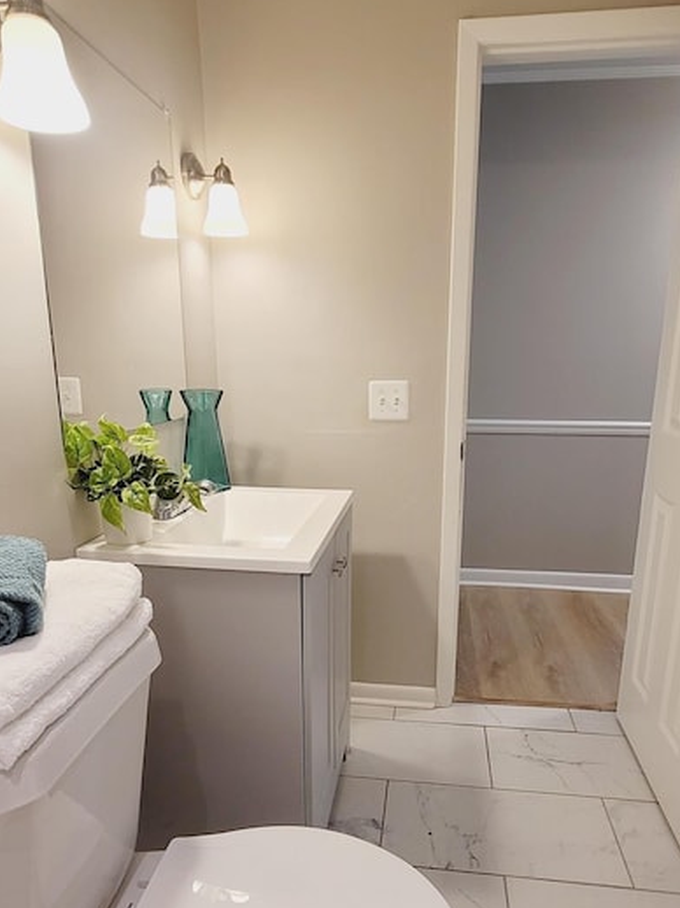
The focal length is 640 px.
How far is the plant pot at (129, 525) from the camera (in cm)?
127.1
